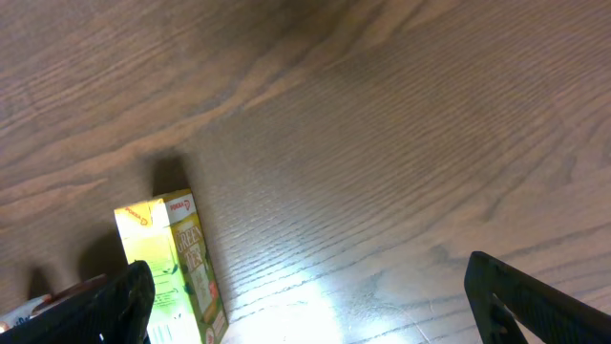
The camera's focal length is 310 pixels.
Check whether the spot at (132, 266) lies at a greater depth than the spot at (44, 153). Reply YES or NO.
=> NO.
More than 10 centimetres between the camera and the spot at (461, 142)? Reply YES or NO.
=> YES.
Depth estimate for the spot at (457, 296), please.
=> Around 27.3 centimetres.
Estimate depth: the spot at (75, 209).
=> Around 27.9 centimetres.
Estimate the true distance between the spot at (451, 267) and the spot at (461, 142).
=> Around 10.9 centimetres.
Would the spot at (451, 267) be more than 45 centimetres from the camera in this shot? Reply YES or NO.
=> NO.
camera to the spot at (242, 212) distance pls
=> Around 27.4 centimetres.
